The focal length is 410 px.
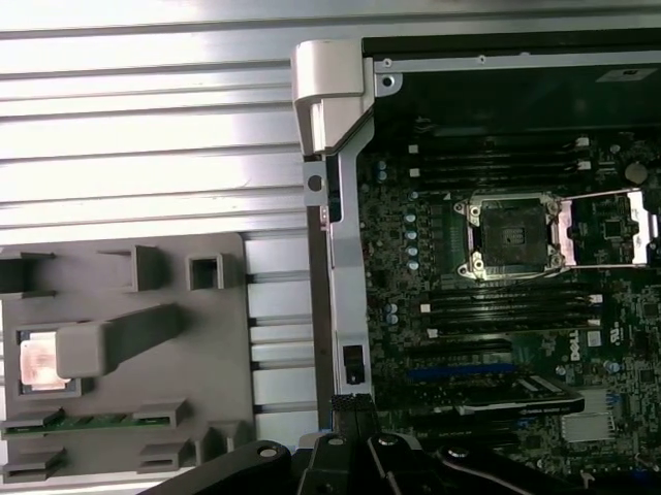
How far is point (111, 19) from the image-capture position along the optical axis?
0.38 metres

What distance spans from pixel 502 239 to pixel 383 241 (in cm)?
10.4

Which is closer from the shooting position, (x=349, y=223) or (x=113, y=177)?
(x=349, y=223)

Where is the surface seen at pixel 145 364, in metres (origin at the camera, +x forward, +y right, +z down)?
(0.366, -0.165, 0.101)

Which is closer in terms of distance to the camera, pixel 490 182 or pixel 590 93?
pixel 590 93

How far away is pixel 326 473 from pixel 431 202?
299 millimetres

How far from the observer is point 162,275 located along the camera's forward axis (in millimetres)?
370

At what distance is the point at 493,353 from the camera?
1.172ft

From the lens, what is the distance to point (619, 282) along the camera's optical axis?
36.2cm

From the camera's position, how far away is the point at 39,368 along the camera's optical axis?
0.35m

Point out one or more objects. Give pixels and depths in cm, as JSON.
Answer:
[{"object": "socket", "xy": [510, 237], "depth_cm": 35.8}]

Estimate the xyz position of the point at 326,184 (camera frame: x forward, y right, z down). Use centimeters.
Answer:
(22.4, -0.1, -3.7)

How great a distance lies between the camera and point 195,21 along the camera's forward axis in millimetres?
383

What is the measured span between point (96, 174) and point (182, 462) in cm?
26.9

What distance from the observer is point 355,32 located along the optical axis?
38.5cm

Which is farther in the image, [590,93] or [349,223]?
[590,93]

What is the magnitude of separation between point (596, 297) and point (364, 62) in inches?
11.11

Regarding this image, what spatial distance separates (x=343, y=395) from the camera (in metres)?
0.16
